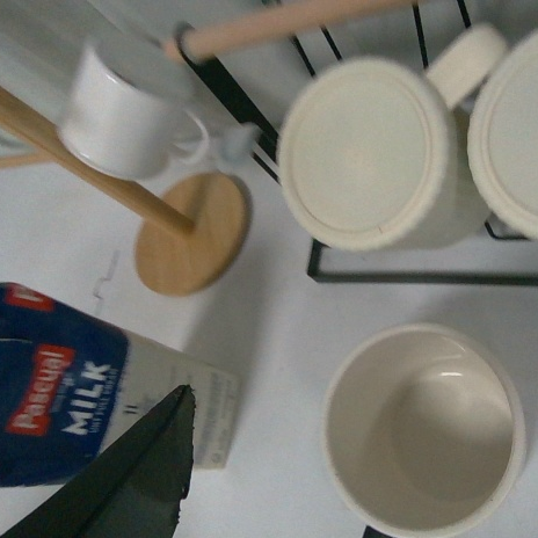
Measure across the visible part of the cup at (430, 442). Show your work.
Real size ≈ 8.6 cm
Edge pixels: (347, 359), (495, 507)
Size in the image = √((495 - 347)² + (507 - 359)²) = 209 px
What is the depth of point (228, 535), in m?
0.313
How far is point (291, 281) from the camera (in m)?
0.365
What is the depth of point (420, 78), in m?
0.161
